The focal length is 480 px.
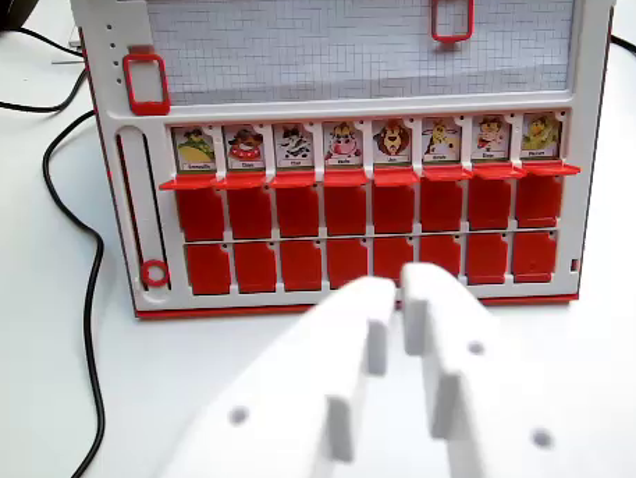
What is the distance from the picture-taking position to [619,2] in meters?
0.47

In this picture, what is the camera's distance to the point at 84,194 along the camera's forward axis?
1.340 ft

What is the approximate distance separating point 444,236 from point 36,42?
46.7 centimetres

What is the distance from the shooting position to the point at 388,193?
308 millimetres

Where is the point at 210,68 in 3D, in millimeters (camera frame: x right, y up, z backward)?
(-64, 102, -292)

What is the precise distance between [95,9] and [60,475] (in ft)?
0.91

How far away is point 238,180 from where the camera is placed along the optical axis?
0.31 meters

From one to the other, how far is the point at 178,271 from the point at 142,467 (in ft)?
0.40

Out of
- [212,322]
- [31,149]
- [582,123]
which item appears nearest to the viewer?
[582,123]

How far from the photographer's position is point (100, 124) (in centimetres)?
30.0

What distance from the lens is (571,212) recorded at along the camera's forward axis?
30.6cm

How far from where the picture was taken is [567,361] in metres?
0.31

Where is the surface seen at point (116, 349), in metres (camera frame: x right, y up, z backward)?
(-0.137, -0.075, -0.341)

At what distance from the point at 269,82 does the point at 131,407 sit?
224 mm

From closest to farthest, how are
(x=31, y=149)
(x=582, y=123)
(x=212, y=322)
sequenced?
1. (x=582, y=123)
2. (x=212, y=322)
3. (x=31, y=149)

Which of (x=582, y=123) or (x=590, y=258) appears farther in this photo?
(x=590, y=258)

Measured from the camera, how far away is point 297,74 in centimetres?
29.1

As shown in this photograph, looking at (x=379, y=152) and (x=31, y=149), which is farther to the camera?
(x=31, y=149)

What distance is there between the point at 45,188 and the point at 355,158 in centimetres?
27.2

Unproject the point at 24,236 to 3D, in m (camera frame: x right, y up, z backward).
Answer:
(-0.229, 0.002, -0.393)

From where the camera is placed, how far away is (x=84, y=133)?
44.4 centimetres

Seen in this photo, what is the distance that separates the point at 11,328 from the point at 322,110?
0.27m
